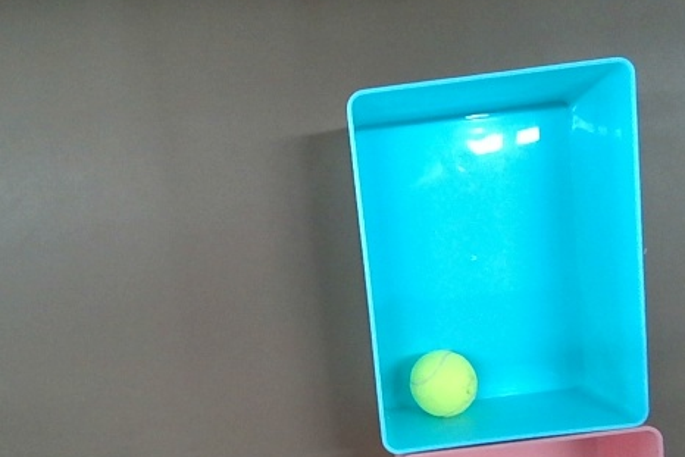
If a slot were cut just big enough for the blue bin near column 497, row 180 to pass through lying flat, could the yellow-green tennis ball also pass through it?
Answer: yes
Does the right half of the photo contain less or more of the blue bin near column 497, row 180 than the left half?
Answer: more
